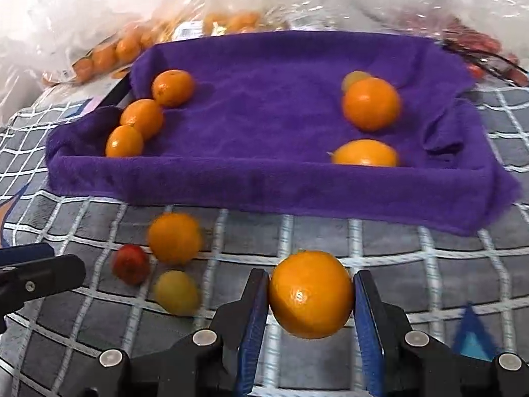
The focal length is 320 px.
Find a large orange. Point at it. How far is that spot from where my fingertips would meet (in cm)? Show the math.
Where the fingertips would meet: at (313, 285), depth ≈ 12.9 cm
Large orange: at (311, 290), depth ≈ 10.5 cm
Ahead = object depth - fingertip depth = 10.5 - 12.9 = -2.4 cm
Right of the fingertips ≈ -0.1 cm
Down from the fingertips ≈ -0.5 cm
Total distance = √(ahead² + right² + down²) = √((-2.4)² + (-0.1)² + (-0.5)²) = 2.5 cm
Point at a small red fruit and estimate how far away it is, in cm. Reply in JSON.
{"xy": [130, 265], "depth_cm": 16.0}
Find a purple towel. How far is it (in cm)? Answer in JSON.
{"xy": [255, 136], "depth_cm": 24.3}
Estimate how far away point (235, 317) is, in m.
0.090
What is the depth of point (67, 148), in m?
0.207
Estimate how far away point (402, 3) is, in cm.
28.2
